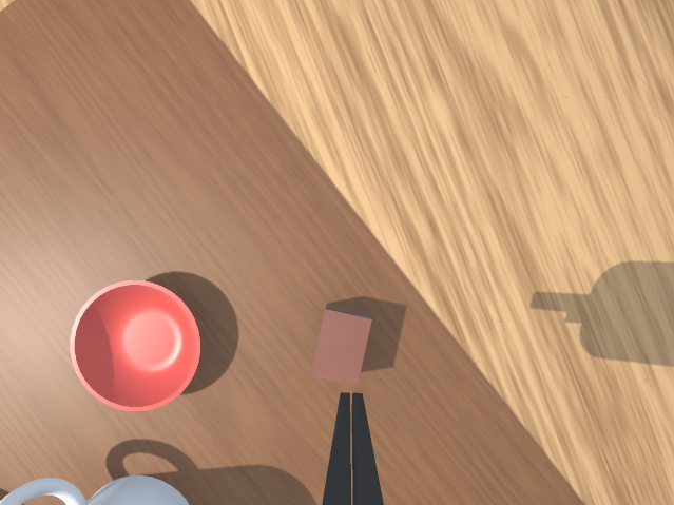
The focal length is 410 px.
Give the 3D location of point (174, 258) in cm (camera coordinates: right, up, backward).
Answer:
(-11.9, -0.5, -30.2)

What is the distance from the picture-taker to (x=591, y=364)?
29.9 cm

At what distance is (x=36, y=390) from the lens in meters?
0.305

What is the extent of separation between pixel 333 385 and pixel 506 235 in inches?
6.52

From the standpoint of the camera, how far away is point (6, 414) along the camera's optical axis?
0.306 metres

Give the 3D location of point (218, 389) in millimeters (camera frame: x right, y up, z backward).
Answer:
(-86, -100, -303)

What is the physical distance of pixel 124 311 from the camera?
0.978 ft

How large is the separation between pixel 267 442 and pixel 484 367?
0.549 ft

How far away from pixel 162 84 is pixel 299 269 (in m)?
0.167

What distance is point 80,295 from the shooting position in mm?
304

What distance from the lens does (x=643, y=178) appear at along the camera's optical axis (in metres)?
0.297

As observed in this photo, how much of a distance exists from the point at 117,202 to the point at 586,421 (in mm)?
376

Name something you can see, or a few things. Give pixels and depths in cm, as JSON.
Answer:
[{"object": "bowl", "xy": [135, 346], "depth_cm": 30.0}, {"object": "block", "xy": [342, 344], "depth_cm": 27.2}]

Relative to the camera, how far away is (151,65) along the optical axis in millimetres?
301

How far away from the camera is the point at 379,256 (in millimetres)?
300
